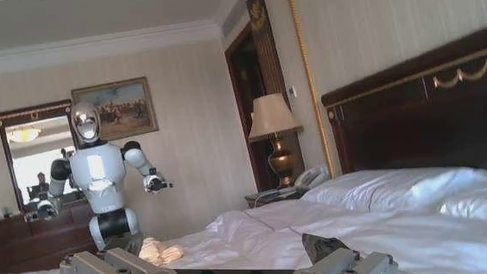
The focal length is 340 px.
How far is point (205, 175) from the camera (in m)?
3.833
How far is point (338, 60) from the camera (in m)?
2.088
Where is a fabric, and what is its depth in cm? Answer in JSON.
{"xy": [406, 189], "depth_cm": 132.3}
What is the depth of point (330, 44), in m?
2.135
